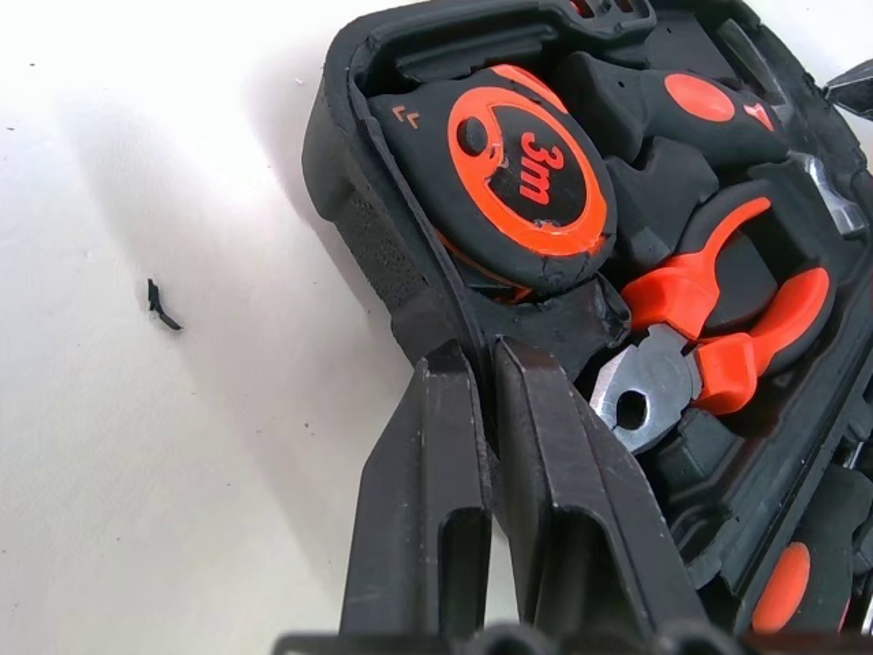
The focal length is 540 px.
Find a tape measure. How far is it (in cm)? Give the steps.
Location: (508, 178)
Edge pixels: (453, 80), (570, 287)
Apparent span = sqrt((570 - 453)**2 + (287 - 80)**2) = 238 px
Real span ~ 5.3 cm
Depth = focal length * real span / apparent span = 540 * 5.3 / 238 = 12.0 cm
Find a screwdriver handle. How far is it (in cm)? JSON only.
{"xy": [622, 105], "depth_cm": 15.1}
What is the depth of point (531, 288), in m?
0.116
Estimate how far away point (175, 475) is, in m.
0.098
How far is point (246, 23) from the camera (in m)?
0.133
